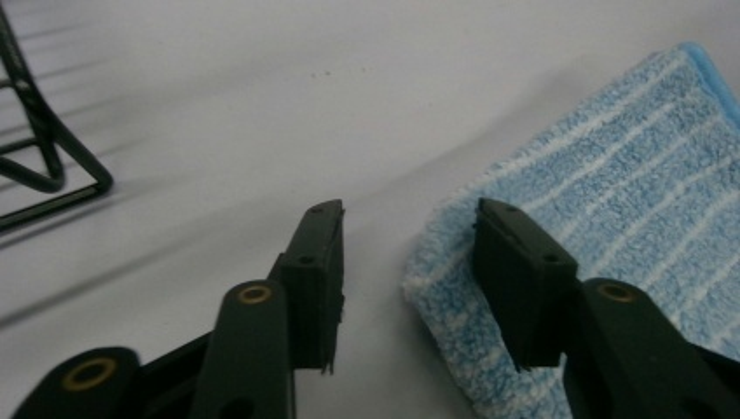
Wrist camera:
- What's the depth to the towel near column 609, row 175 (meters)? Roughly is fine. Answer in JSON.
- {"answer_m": 0.13}
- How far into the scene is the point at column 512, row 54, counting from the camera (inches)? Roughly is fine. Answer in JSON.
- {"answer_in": 7}
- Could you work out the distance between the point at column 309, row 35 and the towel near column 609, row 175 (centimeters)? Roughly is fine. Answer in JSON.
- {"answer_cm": 13}
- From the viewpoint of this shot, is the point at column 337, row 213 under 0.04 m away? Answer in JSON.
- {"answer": false}
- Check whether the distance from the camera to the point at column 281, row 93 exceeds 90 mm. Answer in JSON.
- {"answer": true}
